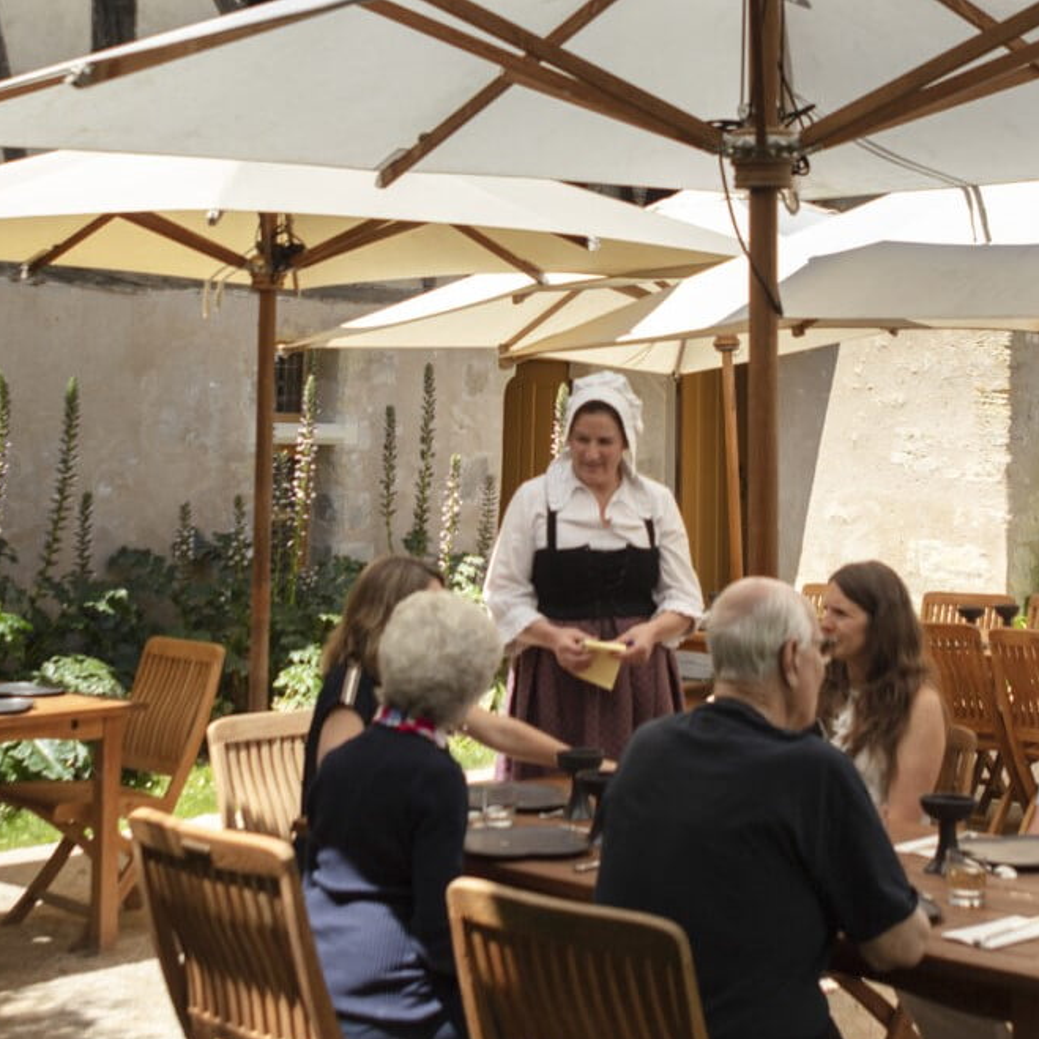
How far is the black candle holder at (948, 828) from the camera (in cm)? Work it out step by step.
Edge pixels: (939, 791), (945, 874)
Actual size ≈ 15.7 cm
Apparent size = sqrt((945 - 939)^2 + (874 - 791)^2) = 83 px
Focal length ≈ 1930 px
Distance = focal length * actual size / apparent size = 1930 * 15.7 / 83 = 365.1 cm
